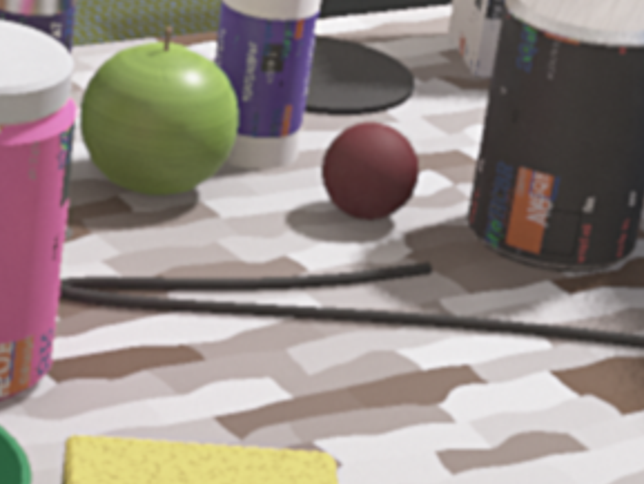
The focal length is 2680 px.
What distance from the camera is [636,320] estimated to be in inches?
44.27

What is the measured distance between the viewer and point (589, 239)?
3.768ft

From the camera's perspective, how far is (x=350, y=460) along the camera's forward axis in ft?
3.23

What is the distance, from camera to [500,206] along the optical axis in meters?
1.15
